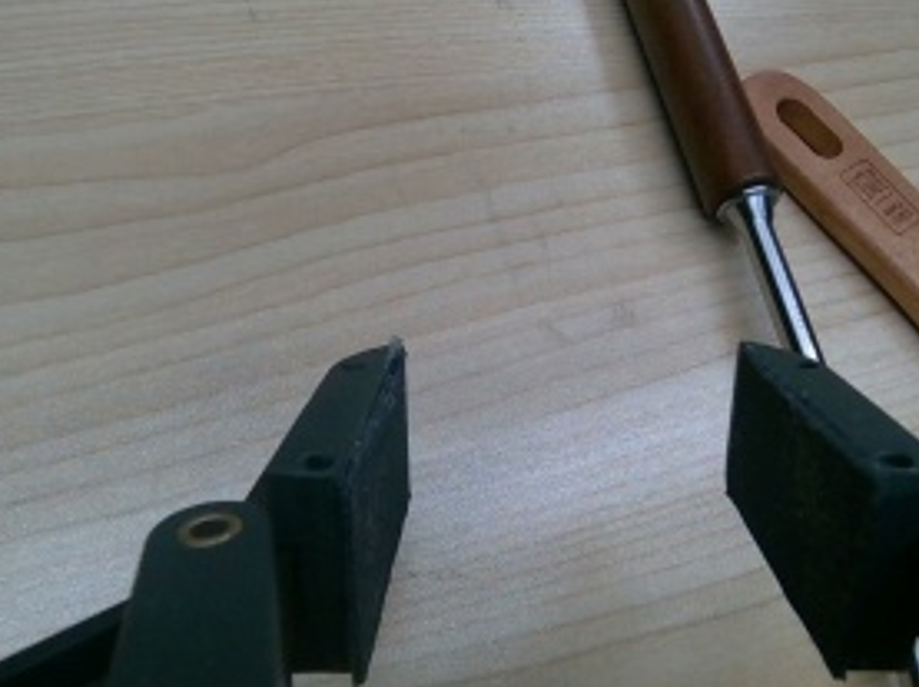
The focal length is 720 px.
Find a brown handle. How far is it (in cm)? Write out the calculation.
Location: (671, 18)
Opposite edges: (661, 90), (733, 63)
Size in the image = sqrt((733 - 661)^2 + (90 - 63)^2) = 77 px
Actual size: about 1.7 cm
Distance = focal length * actual size / size in the image = 720 * 1.7 / 77 = 15.9 cm
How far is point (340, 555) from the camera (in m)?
0.071
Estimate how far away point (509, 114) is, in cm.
17.3
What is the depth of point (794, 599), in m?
0.085
